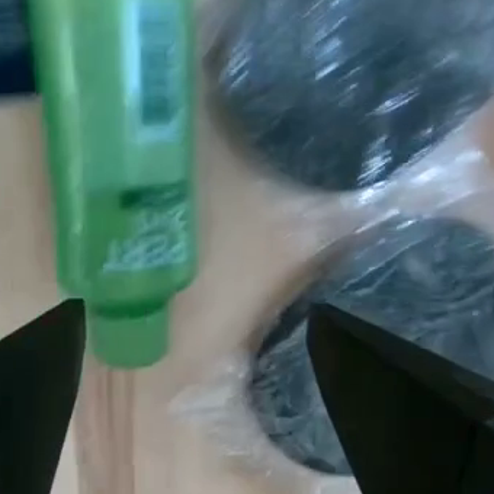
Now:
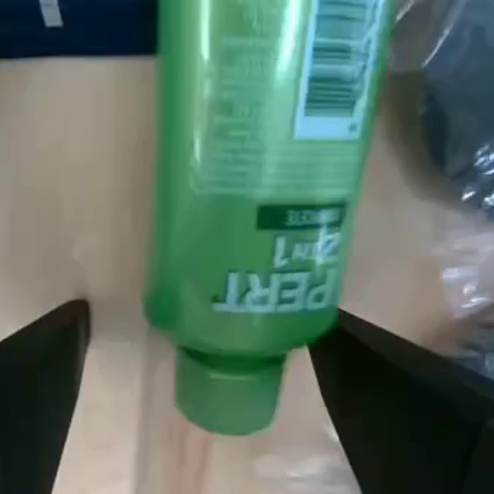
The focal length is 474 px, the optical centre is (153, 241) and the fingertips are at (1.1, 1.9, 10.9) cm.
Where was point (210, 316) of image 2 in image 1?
[101, 276]
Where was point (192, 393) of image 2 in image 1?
[102, 340]
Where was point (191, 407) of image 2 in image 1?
[103, 351]
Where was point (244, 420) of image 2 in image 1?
[145, 354]
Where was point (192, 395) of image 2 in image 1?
[102, 342]
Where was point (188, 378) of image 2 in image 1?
[96, 328]
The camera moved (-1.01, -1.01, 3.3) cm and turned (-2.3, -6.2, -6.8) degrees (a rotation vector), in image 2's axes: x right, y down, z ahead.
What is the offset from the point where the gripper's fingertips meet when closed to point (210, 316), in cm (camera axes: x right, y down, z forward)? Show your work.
In image 1: (101, 276)
Lens distortion: small
Without the rotation = (101, 276) rotated by (2.3, 6.2, 6.8) degrees = (150, 253)
Disparity in y = 253 − 316 = -63 px
Pixels from centre = 253 − 241 = 12 px
Depth = (focal length × move down − pixels from centre × move ahead) / disparity = (474 × (-1.01) − 12 × 3.3) / (-63) = (-478.74 − 39.6) / (-63) = -518.34 / (-63) = 8.2 cm
Right of the camera = (x − centre x) × depth / focal length = (210 − 153) × 8.2 / 474 = 1.0 cm
Down from the camera = (y − centre y) × depth / focal length = (316 − 241) × 8.2 / 474 = 1.3 cm
Offset = (right, down, depth) − fingertips = (1.0, 1.3, 8.2) − (1.1, 1.9, 10.9) = (-0.1, -0.6, -2.7) cm
Between the fingers? maybe
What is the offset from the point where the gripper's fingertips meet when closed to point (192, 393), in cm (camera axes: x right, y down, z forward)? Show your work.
In image 1: (102, 340)
Lens distortion: small
Without the rotation = (102, 340) rotated by (2.3, 6.2, 6.8) degrees = (143, 316)
Disparity in y = 316 − 393 = -77 px
Pixels from centre = 316 − 241 = 75 px
Depth = (focal length × move down − pixels from centre × move ahead) / disparity = (474 × (-1.01) − 75 × 3.3) / (-77) = (-478.74 − 247.5) / (-77) = -726.24 / (-77) = 9.4 cm
Right of the camera = (x − centre x) × depth / focal length = (192 − 153) × 9.4 / 474 = 0.8 cm
Down from the camera = (y − centre y) × depth / focal length = (393 − 241) × 9.4 / 474 = 3.0 cm
Offset = (right, down, depth) − fingertips = (0.8, 3.0, 9.4) − (1.1, 1.9, 10.9) = (-0.3, 1.1, -1.5) cm
Between the fingers? yes
